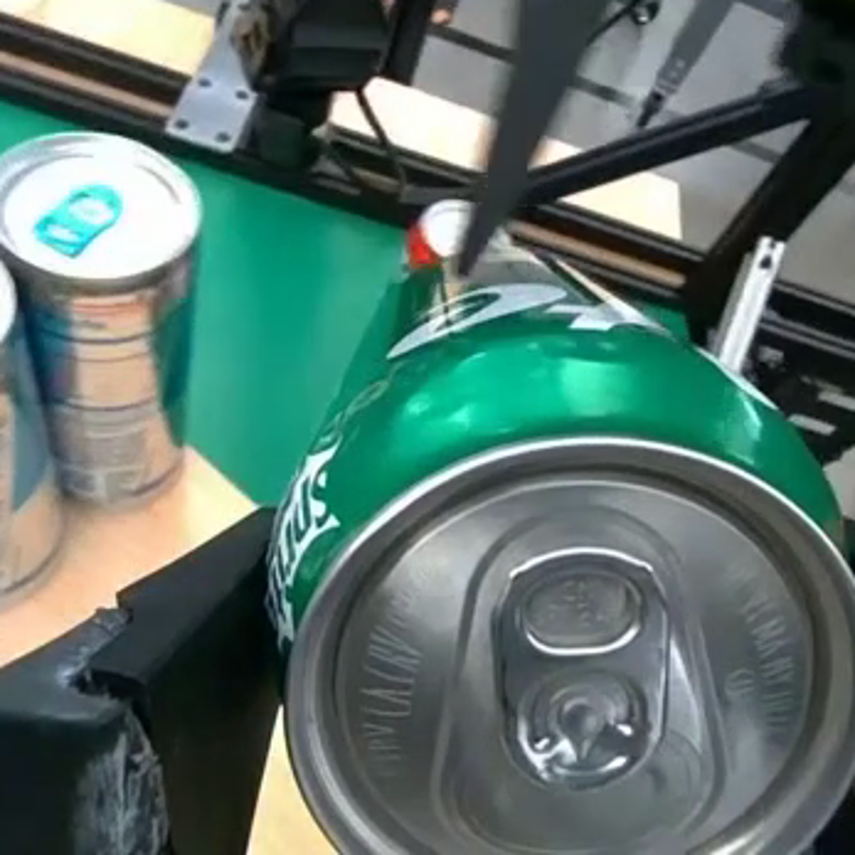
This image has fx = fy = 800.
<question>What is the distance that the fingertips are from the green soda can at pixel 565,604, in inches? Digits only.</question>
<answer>1.5</answer>
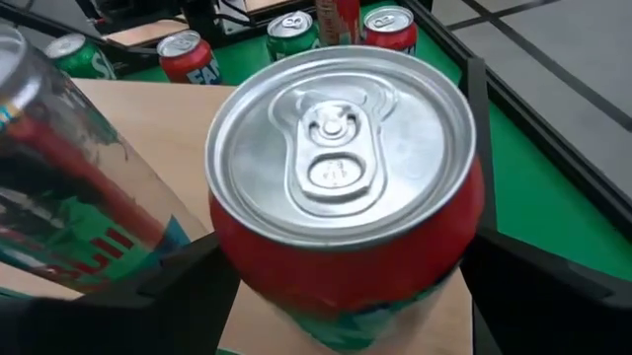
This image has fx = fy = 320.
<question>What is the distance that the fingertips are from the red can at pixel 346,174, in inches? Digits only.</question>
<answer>2.1</answer>
